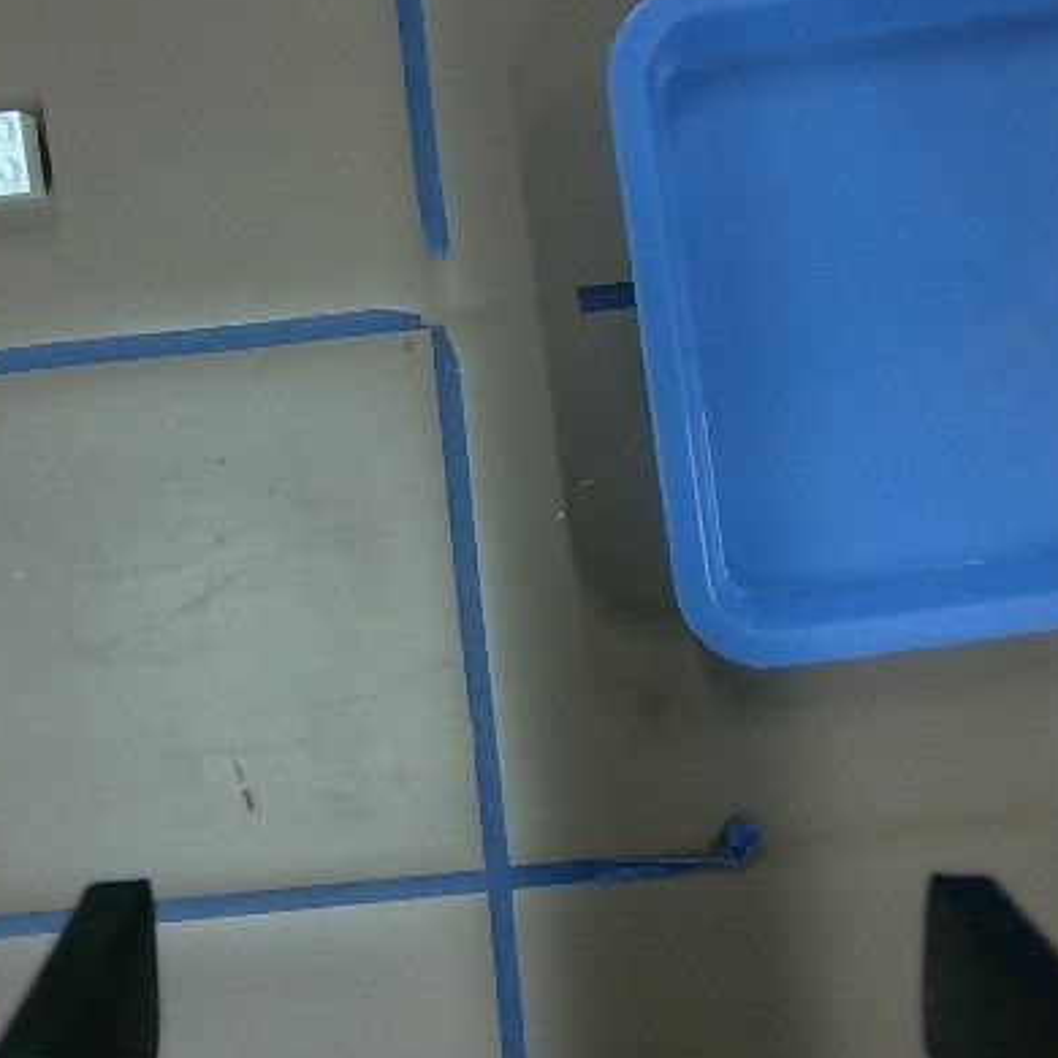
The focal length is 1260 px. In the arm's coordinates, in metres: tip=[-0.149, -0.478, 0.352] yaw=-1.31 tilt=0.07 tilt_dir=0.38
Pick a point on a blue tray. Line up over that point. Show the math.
Blue tray: pixel (969, 191)
Spot straight below the gripper: (494, 537)
Offset right in the picture ≈ 0.195 m
Offset up in the picture ≈ 0.137 m
Picture right, in the arm's axes = (cos(yaw), sin(yaw)) = (cos(-1.31), sin(-1.31)) = (0.258, -0.966)
Picture up, in the arm's axes = (-sin(yaw), cos(yaw)) = (0.966, 0.258)
Move = offset right × picture right + offset up × picture up = 0.195 × (0.258, -0.966) + 0.137 × (0.966, 0.258) = (0.183, -0.153) m
New position = tip + move = (-0.149, -0.478) + (0.183, -0.153) = (0.034, -0.631) m
Distance to move = √(0.183² + (-0.153)²) = 0.239 m
Lined up already (within 0.02 m)? 0.239 ≥ 0.02, so no
